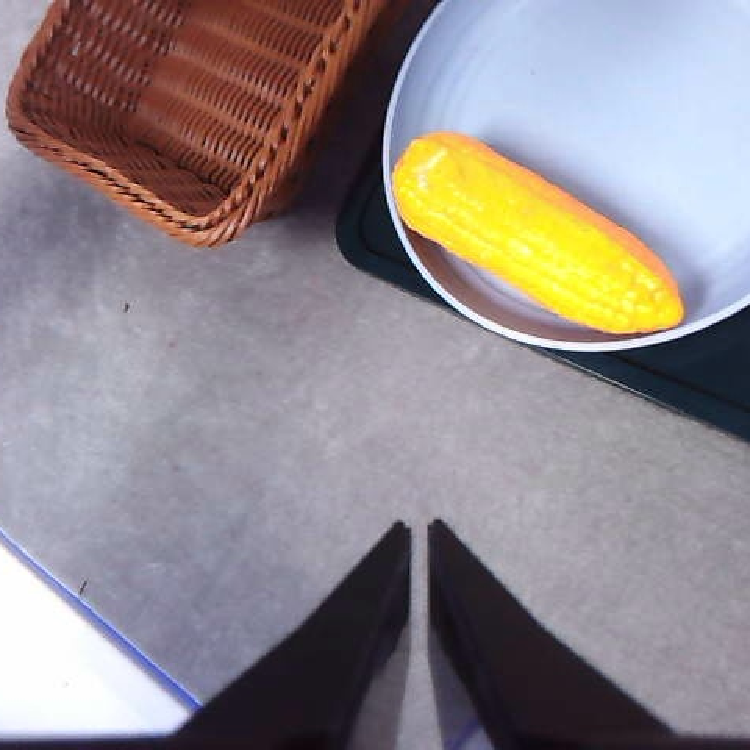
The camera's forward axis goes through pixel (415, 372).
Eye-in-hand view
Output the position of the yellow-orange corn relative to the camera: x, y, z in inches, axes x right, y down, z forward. (0.9, -2.8, 11.4)
